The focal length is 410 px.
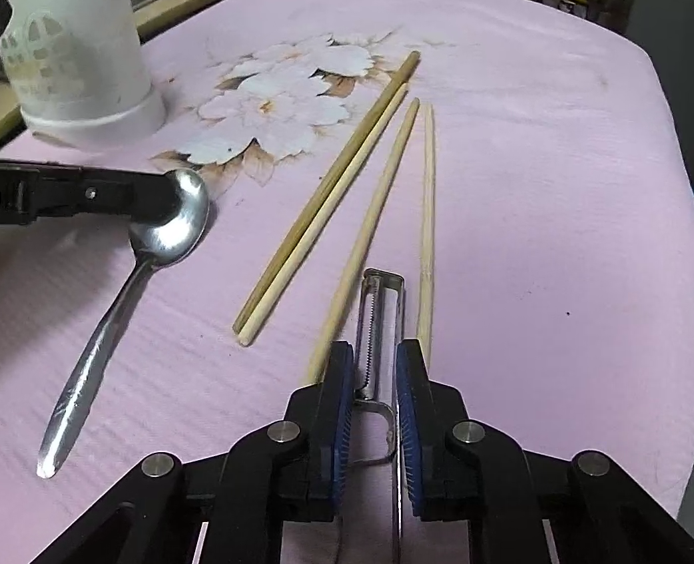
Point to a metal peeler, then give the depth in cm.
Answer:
[382, 328], 14.0 cm

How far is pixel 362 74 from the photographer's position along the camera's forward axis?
0.817ft

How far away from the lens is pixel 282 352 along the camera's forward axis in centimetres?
13.8

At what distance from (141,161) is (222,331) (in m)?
0.128

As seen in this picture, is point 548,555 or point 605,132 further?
point 605,132

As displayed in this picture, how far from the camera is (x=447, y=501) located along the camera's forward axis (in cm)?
6.7

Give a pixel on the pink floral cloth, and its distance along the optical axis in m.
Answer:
(539, 175), 0.178 m

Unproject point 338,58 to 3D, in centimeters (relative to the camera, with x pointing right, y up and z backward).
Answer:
(-0.7, 15.7, -26.0)

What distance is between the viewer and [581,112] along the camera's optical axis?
0.209 metres

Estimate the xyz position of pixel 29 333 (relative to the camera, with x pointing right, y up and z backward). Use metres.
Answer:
(-0.143, -0.026, -0.143)

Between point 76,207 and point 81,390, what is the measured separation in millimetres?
70

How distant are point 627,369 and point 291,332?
0.402 ft

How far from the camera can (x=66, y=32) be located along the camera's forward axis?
0.159 meters

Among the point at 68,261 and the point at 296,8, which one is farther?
the point at 296,8

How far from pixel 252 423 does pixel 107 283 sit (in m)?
0.092

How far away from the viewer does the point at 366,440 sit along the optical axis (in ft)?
0.390

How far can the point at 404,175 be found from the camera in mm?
186

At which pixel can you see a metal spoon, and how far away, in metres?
(132, 282), 0.155 metres

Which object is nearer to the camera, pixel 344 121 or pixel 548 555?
pixel 548 555

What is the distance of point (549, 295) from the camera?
0.142m
